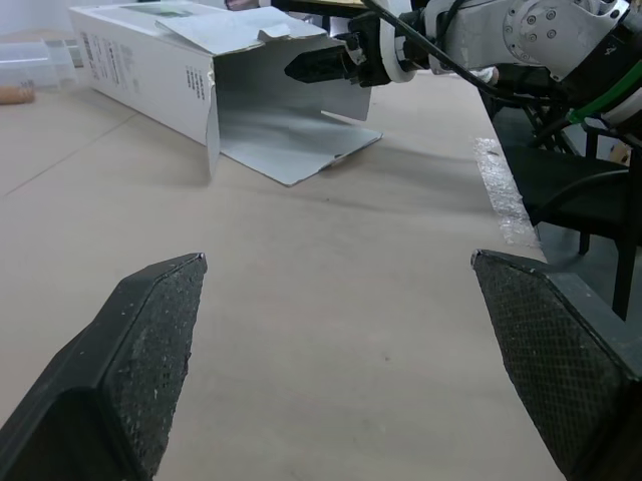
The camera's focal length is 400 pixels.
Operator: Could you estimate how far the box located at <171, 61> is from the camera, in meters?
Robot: Maybe 0.337 m.
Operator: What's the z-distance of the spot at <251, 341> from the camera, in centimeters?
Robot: I'd say 19.4 cm.
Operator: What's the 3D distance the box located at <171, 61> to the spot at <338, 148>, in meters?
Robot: 0.166 m or so.
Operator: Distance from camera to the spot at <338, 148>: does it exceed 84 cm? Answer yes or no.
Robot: No
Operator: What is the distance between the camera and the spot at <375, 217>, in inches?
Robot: 11.6 in, roughly.
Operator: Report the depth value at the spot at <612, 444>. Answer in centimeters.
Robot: It's 5.9 cm away.
